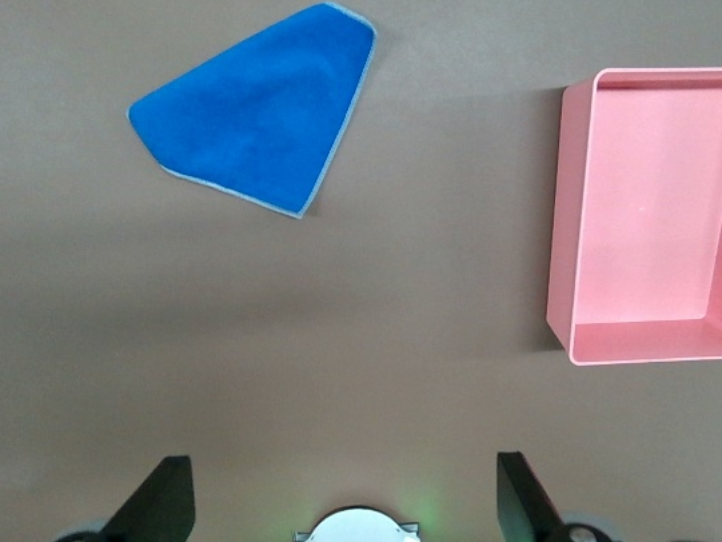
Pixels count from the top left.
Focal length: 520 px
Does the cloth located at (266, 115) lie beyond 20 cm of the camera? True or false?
true
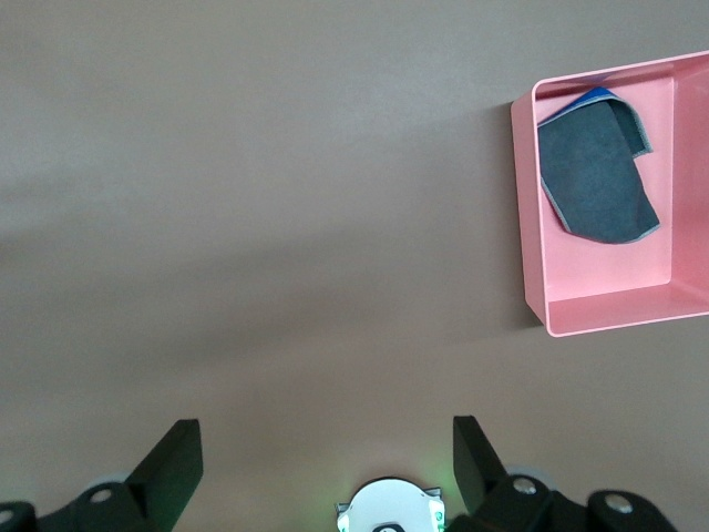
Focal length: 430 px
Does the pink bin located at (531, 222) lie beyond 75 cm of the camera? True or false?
false
